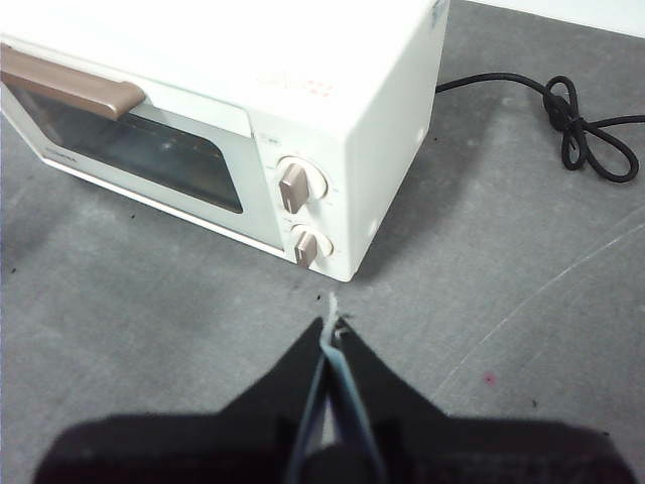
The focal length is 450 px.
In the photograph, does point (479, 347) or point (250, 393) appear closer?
point (250, 393)

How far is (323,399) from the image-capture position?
11.0 centimetres

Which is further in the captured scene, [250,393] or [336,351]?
[336,351]

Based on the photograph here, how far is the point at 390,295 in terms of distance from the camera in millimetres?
416

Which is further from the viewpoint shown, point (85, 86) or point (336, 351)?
point (85, 86)

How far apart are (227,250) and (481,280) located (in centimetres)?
24.5

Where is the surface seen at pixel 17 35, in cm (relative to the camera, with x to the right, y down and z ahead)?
(-21.7, -14.2, 31.4)

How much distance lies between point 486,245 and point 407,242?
7.5 centimetres

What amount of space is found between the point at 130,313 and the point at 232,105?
243 millimetres

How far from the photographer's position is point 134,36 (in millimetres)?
303

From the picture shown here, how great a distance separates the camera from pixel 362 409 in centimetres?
8.1

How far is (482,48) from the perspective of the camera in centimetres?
60.7

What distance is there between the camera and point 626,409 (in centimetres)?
35.3

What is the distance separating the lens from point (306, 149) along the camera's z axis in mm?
271

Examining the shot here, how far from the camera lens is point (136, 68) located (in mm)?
285

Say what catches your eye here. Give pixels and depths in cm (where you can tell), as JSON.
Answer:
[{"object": "cord", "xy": [579, 125]}, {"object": "oven", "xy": [233, 121], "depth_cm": 28.0}]

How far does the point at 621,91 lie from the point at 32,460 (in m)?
0.709

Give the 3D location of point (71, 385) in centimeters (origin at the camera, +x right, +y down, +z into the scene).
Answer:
(-21.7, 12.2, 38.2)
